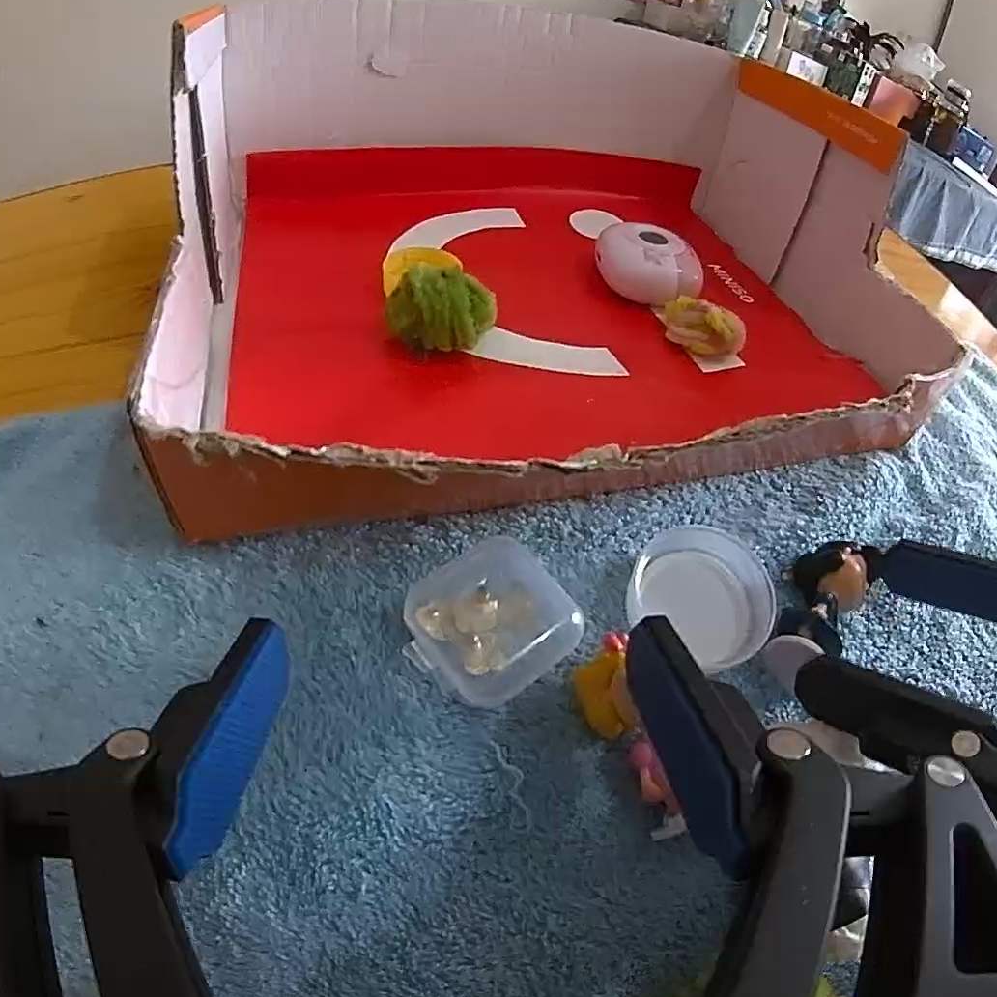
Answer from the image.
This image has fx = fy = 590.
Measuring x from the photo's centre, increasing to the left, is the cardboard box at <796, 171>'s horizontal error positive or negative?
negative
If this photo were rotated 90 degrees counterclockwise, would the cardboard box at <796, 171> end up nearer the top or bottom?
top
